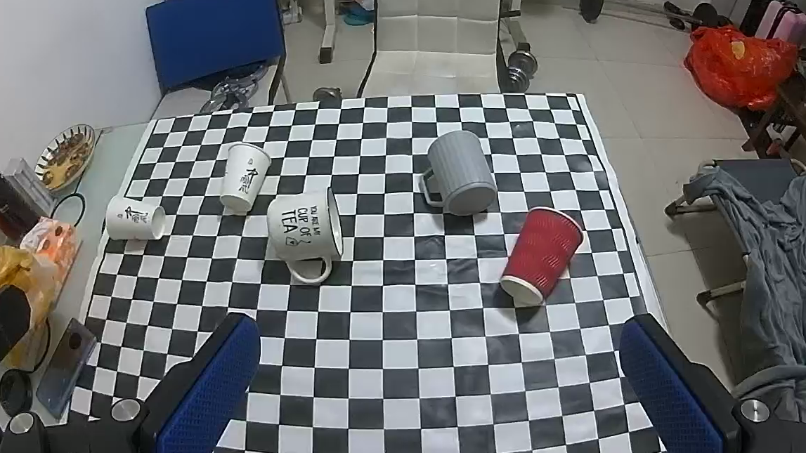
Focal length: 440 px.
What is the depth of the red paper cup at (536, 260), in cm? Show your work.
True span ≈ 13.4 cm
Edge pixels: (514, 300), (563, 213)
Span in pixels = sqrt((563 - 514)^2 + (300 - 213)^2) = 100 px
Distance = focal length * true span / span in pixels = 440 * 13.4 / 100 = 59.0 cm
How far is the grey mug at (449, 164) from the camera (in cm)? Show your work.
True span ≈ 12.2 cm
Edge pixels: (439, 137), (469, 215)
Span in pixels = sqrt((469 - 439)^2 + (215 - 137)^2) = 84 px
Distance = focal length * true span / span in pixels = 440 * 12.2 / 84 = 63.9 cm
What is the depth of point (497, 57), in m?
1.418
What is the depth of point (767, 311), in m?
1.027
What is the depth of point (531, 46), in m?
2.231
